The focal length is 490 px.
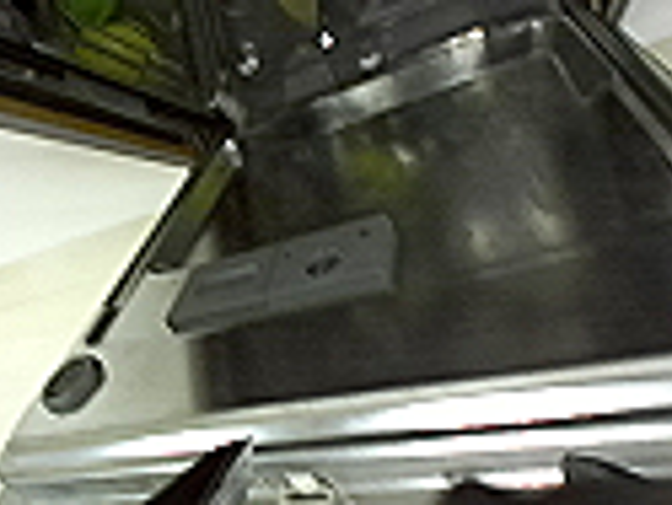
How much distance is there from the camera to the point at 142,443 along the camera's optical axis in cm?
31.9

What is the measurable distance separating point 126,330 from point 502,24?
1.852 feet

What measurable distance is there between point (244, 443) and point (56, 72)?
566 millimetres

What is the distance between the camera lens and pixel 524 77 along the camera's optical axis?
21.33 inches

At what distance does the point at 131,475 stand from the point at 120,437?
0.087 feet

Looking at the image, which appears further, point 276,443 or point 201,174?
point 201,174

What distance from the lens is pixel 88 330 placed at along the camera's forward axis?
48.2 cm

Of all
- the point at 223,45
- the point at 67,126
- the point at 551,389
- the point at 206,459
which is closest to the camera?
the point at 206,459

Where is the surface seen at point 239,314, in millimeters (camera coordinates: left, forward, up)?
(76, 381, -49)

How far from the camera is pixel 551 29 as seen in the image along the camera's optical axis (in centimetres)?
57.0

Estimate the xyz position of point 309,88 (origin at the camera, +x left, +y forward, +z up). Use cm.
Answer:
(4.2, 76.1, 25.8)

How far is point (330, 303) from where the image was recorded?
1.125 feet

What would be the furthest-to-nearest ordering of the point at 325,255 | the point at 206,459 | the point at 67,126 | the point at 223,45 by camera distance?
the point at 223,45
the point at 67,126
the point at 325,255
the point at 206,459

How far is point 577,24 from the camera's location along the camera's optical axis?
52.5 centimetres

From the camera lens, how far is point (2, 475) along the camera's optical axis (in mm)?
369

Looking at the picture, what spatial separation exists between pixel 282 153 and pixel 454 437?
0.542 meters

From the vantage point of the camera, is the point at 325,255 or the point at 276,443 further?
the point at 325,255

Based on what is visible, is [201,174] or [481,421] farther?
[201,174]

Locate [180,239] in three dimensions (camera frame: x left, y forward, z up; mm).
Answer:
(194, 604, 17)

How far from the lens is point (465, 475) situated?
219mm

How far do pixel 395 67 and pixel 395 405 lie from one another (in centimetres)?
55.7

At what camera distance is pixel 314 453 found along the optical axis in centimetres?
26.5

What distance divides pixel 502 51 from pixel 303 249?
1.301ft
